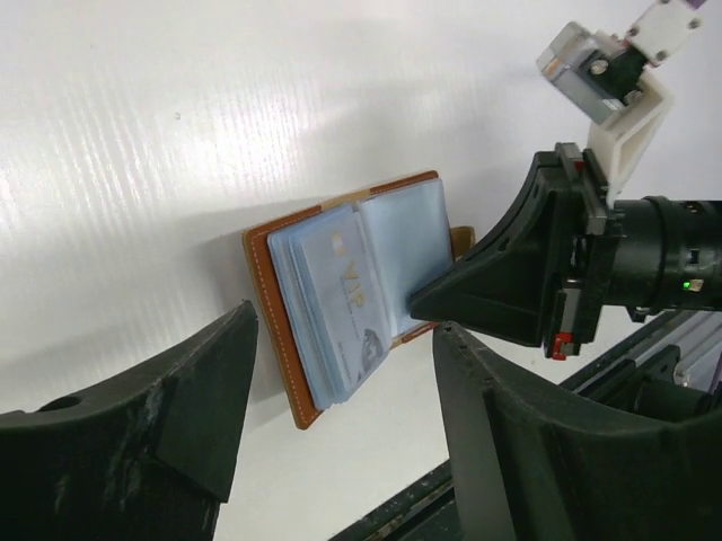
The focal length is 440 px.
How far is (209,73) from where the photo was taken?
21.4cm

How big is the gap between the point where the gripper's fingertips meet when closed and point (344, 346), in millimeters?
85

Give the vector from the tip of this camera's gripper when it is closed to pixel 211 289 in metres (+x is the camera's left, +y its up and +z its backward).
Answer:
(0.071, 0.012, -0.073)

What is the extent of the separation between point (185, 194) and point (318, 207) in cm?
7.0

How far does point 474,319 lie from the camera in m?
0.266

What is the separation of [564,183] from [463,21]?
0.166 meters

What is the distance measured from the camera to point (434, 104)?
0.964ft

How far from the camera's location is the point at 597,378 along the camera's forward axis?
44.3 cm

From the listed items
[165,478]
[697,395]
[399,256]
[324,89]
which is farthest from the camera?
[697,395]

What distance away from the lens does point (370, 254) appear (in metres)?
0.259

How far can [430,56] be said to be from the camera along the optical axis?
11.35 inches

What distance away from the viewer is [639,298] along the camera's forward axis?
8.60 inches

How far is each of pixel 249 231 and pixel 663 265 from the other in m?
0.197

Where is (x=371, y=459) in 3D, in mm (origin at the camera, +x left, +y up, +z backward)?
(-5, -120, -289)

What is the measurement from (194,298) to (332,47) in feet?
0.519

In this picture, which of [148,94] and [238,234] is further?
[238,234]

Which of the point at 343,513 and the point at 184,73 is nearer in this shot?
the point at 184,73

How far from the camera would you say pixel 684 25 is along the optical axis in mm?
161

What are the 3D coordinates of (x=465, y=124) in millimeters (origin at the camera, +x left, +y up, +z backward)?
(-72, 107, -311)

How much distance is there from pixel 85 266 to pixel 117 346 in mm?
39

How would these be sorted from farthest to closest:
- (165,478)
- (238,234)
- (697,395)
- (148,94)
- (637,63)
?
(697,395) > (238,234) > (148,94) > (637,63) > (165,478)

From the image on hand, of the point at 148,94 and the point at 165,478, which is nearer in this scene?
the point at 165,478

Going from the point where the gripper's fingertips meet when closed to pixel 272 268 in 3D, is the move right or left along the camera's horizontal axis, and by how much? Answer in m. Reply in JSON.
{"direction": "left", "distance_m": 0.038}

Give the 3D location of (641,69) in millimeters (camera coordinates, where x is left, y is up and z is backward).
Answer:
(-109, 81, -172)

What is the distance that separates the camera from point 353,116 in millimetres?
260

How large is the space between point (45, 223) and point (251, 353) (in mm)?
114

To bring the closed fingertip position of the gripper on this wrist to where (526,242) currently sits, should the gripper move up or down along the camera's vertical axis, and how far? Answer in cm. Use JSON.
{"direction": "up", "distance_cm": 3.6}
